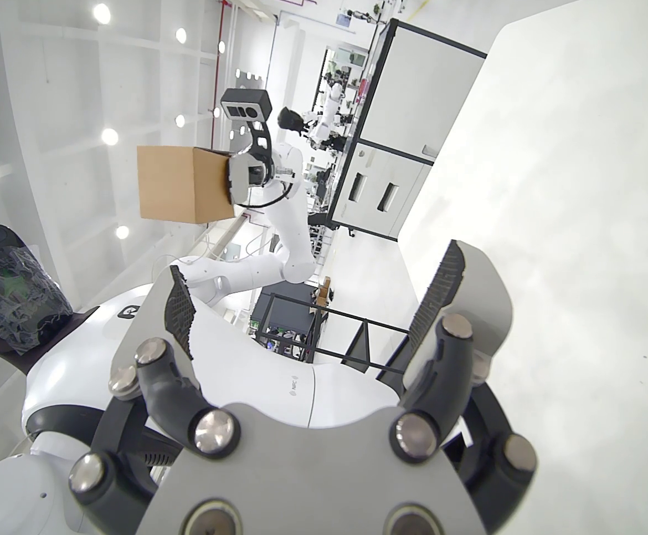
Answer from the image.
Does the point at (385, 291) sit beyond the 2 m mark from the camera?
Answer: Yes
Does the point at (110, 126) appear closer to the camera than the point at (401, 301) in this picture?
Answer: No
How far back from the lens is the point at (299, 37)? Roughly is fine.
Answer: About 5.3 m
